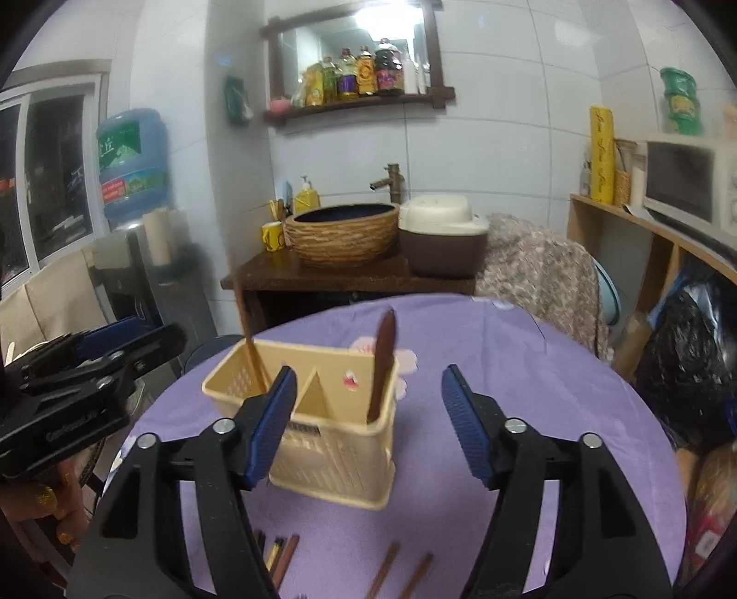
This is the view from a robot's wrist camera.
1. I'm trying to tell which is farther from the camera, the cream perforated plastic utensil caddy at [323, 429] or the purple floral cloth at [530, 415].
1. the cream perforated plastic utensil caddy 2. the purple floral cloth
2
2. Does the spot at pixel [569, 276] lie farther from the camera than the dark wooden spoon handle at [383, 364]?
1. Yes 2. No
1
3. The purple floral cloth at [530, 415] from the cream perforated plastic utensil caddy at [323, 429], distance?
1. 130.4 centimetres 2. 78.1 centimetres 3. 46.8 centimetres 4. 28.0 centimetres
4
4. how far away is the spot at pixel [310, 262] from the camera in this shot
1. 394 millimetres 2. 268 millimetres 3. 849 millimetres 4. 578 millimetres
3
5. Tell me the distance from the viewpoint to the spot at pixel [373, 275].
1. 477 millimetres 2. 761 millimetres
2
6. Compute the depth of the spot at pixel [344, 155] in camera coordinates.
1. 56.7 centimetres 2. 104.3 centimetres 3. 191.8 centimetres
2
